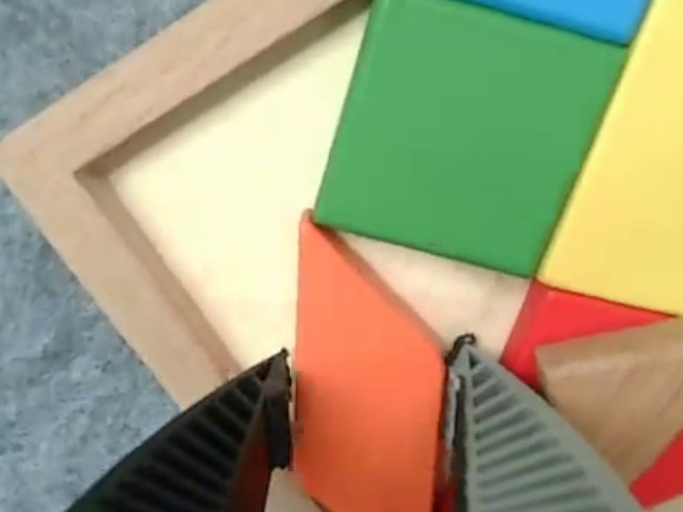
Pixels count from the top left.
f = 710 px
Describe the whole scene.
A light wooden tray sits at an angle on a mottled blue-grey surface, with blue, green, yellow, red and bare-wood blocks in or over it. A gripper's two ridged fingers, one black and one grey, reach in from the bottom edge and hold an orange piece. Part of the tray's pale base is still uncovered.
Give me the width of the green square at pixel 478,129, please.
About 3.5 centimetres.
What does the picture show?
A gripper holds an orange block over a wooden tray of colourful puzzle pieces.
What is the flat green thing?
It is a green, square-looking puzzle block.
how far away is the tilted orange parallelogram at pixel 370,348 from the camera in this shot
About 11.8 centimetres.
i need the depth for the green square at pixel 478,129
About 9.9 centimetres.
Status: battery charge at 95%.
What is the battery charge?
The battery charge is 95%.
